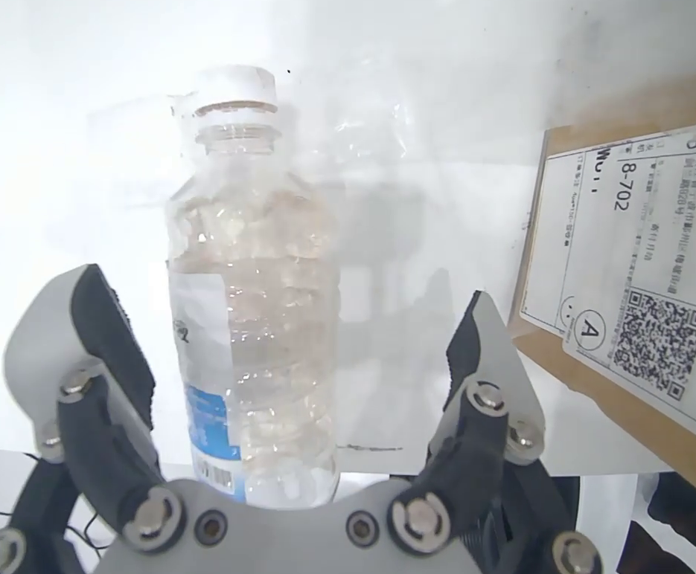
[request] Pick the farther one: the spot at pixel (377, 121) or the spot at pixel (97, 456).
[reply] the spot at pixel (377, 121)
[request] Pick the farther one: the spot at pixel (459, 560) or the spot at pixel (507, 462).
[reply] the spot at pixel (507, 462)
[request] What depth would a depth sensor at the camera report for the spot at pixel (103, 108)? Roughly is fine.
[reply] 142 mm
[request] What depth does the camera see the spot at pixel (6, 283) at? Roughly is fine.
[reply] 157 mm
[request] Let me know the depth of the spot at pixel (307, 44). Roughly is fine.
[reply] 148 mm
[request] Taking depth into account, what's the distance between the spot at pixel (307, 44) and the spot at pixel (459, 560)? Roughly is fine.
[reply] 176 mm
